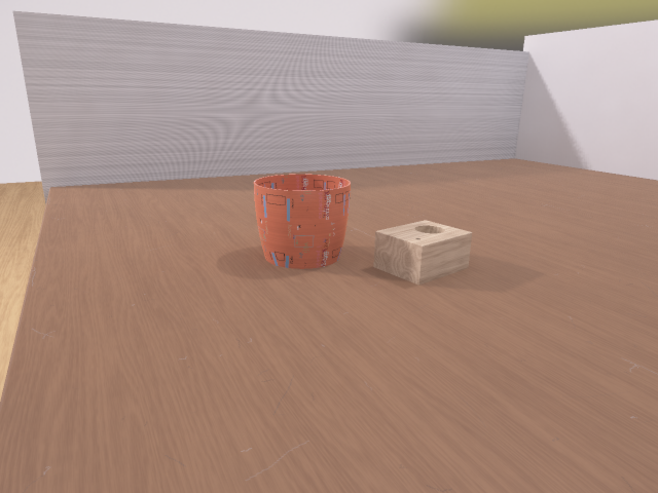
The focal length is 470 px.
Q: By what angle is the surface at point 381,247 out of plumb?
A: 0 degrees
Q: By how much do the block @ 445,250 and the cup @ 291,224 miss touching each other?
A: 1.2 in
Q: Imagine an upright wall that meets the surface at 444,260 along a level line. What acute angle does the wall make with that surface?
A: 0 degrees
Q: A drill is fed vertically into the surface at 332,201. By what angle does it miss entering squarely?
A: 88 degrees
